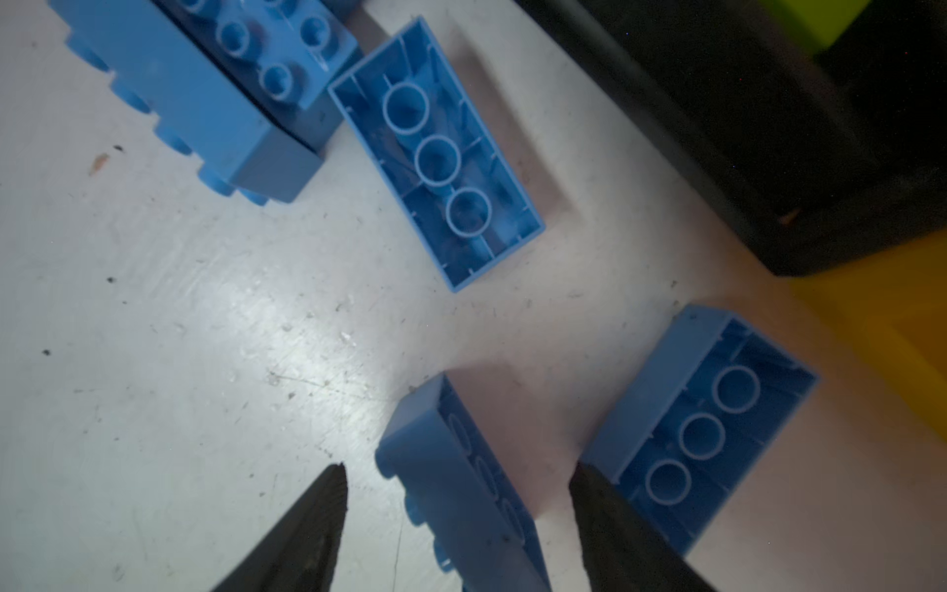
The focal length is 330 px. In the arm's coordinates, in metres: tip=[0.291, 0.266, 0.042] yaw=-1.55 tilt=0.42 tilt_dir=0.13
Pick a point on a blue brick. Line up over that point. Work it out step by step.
Blue brick: pixel (461, 496)
Going straight down, the gripper lands at: (451, 482)
Offset right in the picture ≈ 0.003 m
Offset up in the picture ≈ -0.004 m
Picture right, in the arm's axes = (cos(yaw), sin(yaw)) = (cos(-1.55), sin(-1.55)) = (0.021, -1.000)
Picture up, in the arm's axes = (-sin(yaw), cos(yaw)) = (1.000, 0.021)
Move = offset right × picture right + offset up × picture up = 0.003 × (0.021, -1.000) + (-0.004) × (1.000, 0.021) = (-0.004, -0.003) m
Goal = tip + move = (0.291, 0.266) + (-0.004, -0.003) = (0.287, 0.263) m
Length of the move = √((-0.004)² + (-0.003)²) = 0.005 m
Lined up already (within 0.02 m)? 0.005 < 0.02, so yes
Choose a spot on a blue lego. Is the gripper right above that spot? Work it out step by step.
Blue lego: pixel (402, 99)
Going straight down, the gripper lands at: (451, 482)
Offset right in the picture ≈ -0.014 m
Offset up in the picture ≈ 0.102 m
Picture right, in the arm's axes = (cos(yaw), sin(yaw)) = (cos(-1.55), sin(-1.55)) = (0.021, -1.000)
Picture up, in the arm's axes = (-sin(yaw), cos(yaw)) = (1.000, 0.021)
Move = offset right × picture right + offset up × picture up = -0.014 × (0.021, -1.000) + 0.102 × (1.000, 0.021) = (0.102, 0.016) m
Goal = tip + move = (0.291, 0.266) + (0.102, 0.016) = (0.393, 0.282) m
Length of the move = √(0.102² + 0.016²) = 0.103 m
Lined up (within 0.02 m)? 0.103 ≥ 0.02, so no
